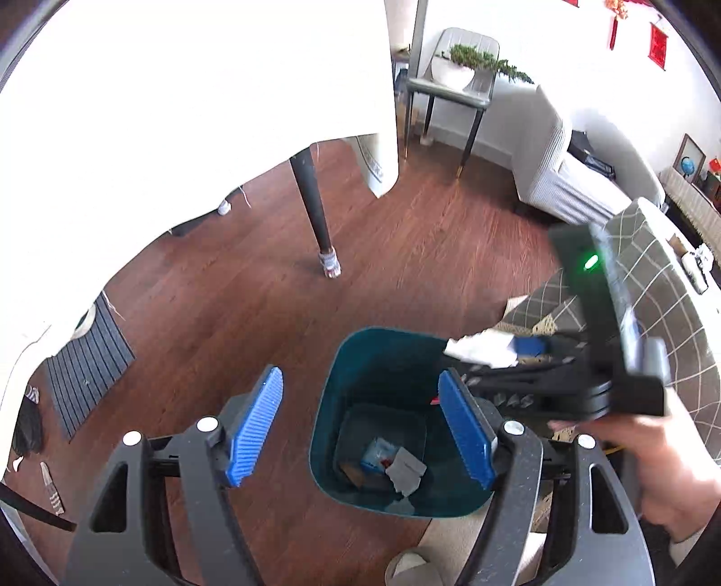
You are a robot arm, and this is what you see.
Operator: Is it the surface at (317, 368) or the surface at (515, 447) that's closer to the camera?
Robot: The surface at (515, 447).
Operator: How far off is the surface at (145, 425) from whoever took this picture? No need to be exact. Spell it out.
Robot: Forty-six centimetres.
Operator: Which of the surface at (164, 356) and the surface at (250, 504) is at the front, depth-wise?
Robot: The surface at (250, 504).
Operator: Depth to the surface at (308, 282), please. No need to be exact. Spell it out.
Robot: Seventy-six centimetres.
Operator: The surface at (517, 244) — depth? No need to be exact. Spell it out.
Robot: Ninety-five centimetres.
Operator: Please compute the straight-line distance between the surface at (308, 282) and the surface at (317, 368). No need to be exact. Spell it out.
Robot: Twenty-six centimetres.
